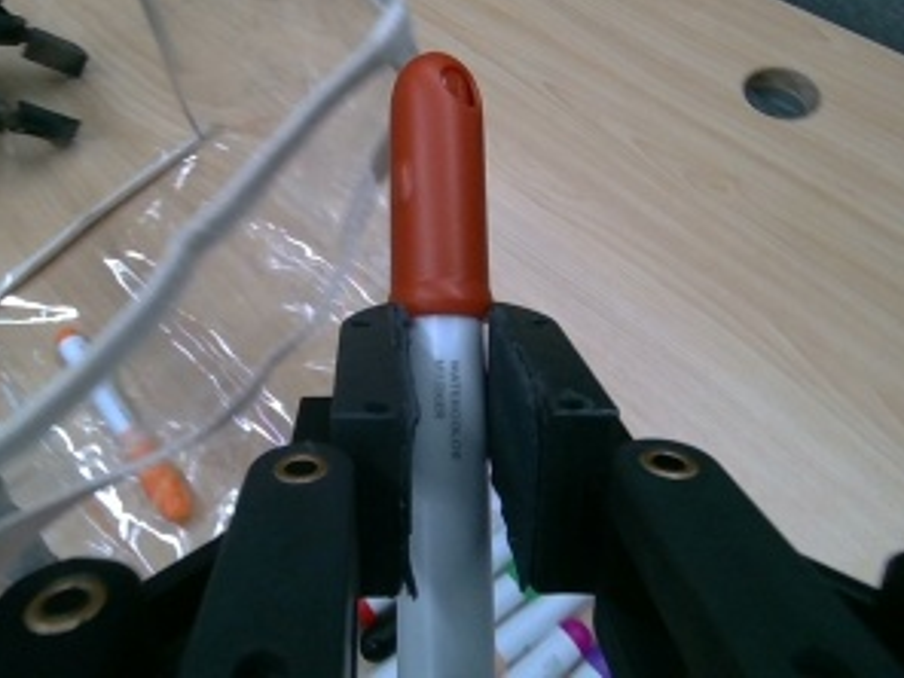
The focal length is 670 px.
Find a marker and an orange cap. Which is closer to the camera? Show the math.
Marker: at (166, 487), depth ≈ 33.8 cm
Orange cap: at (438, 166), depth ≈ 11.9 cm
Comparison: 11.9 < 33.8
Answer: orange cap
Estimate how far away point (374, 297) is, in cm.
38.6
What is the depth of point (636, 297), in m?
0.377
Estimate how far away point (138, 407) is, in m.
0.361
